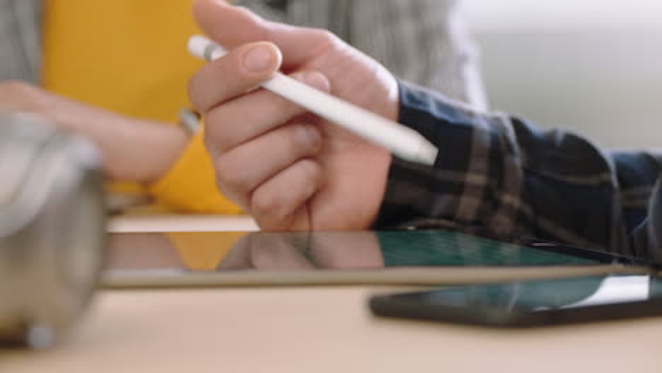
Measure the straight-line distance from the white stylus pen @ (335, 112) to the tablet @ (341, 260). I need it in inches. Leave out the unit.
3.9

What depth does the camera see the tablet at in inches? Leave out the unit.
21.9

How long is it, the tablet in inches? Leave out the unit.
9.8

